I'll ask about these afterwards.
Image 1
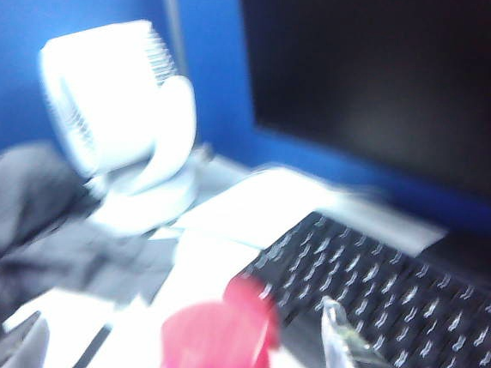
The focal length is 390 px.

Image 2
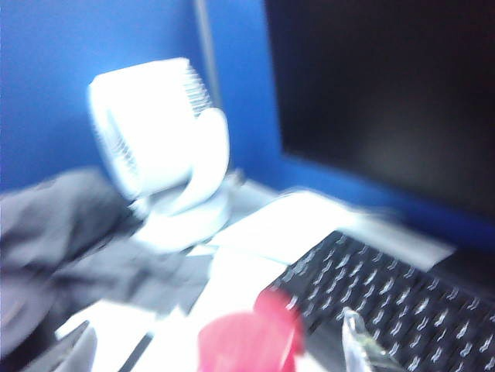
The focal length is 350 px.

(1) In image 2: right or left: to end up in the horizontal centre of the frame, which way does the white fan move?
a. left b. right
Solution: b
